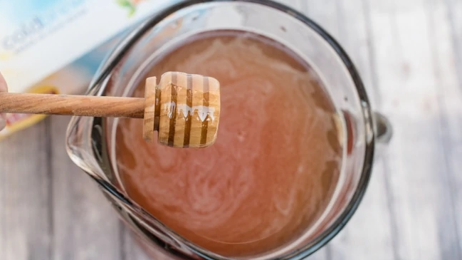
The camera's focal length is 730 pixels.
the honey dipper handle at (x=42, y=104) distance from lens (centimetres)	33
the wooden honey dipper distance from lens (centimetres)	32
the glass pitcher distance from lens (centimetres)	39
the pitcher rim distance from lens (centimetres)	37
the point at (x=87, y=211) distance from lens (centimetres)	47
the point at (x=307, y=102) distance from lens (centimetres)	38
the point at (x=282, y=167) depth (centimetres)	37
